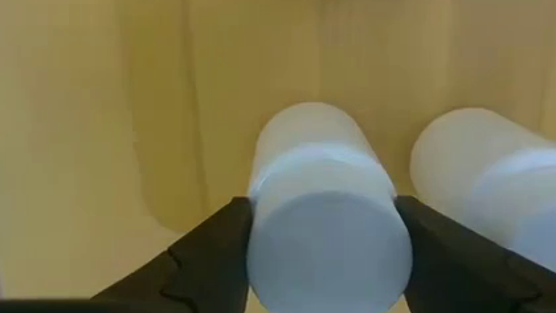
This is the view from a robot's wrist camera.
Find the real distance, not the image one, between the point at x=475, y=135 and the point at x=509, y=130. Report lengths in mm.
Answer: Around 9 millimeters
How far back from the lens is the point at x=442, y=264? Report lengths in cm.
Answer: Around 7.8 centimeters
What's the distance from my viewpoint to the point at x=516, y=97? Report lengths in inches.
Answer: Around 5.7 inches
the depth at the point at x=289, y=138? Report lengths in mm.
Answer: Around 118 millimeters
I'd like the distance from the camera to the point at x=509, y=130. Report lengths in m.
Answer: Around 0.121 meters
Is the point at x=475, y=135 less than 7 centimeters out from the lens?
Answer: No
